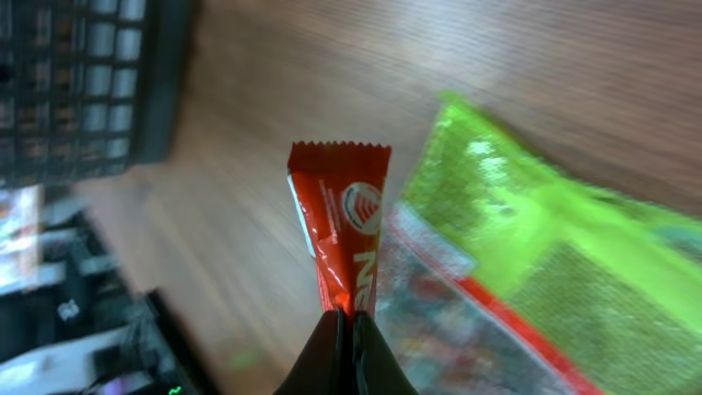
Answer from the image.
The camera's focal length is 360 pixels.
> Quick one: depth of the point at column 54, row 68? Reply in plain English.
About 295 millimetres from the camera.
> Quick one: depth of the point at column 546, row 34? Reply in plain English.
About 154 millimetres from the camera.
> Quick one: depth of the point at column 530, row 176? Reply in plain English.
About 153 millimetres from the camera.
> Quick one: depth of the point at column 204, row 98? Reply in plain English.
About 343 millimetres from the camera.
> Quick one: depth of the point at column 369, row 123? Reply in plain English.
About 220 millimetres from the camera.
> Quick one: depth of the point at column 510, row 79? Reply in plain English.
About 165 millimetres from the camera.
